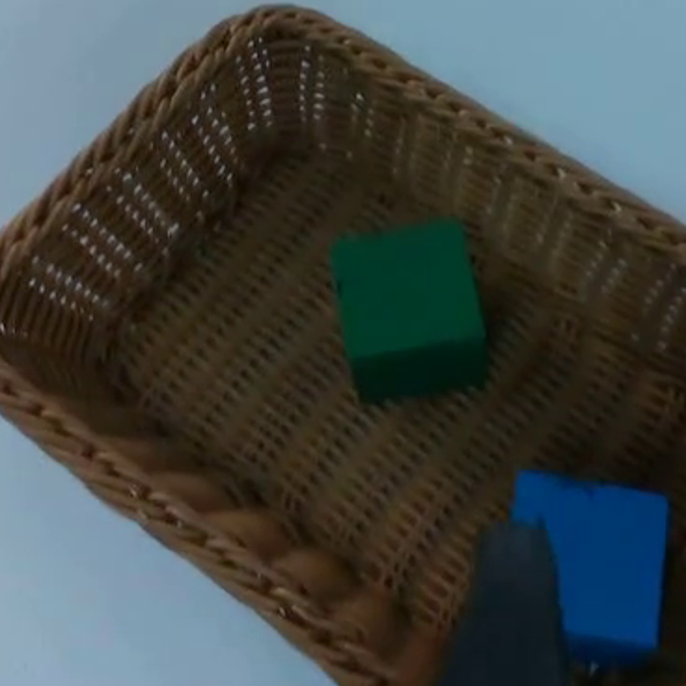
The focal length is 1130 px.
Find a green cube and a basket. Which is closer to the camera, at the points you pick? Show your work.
Green cube: pixel (412, 325), depth ≈ 39.7 cm
Basket: pixel (148, 321), depth ≈ 45.5 cm
Compare the depths: 39.7 < 45.5
Closer to the camera: green cube
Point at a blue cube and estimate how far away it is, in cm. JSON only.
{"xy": [606, 530], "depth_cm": 36.3}
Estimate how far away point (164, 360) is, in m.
0.449
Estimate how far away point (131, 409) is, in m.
0.439
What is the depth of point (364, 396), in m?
0.428
